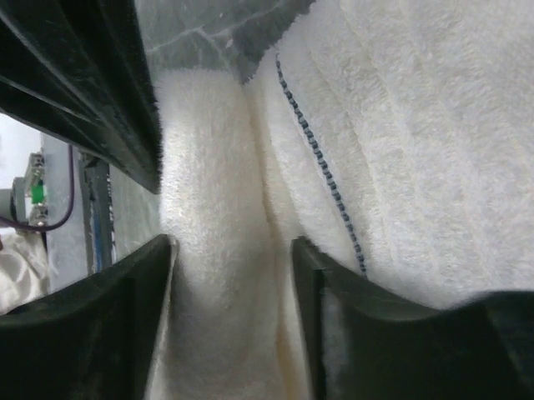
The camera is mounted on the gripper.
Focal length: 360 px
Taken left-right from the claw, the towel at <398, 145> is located 1.8 inches right.
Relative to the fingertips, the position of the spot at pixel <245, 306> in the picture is lower.
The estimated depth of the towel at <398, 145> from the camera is 3.8 inches.
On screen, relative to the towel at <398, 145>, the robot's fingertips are lower.
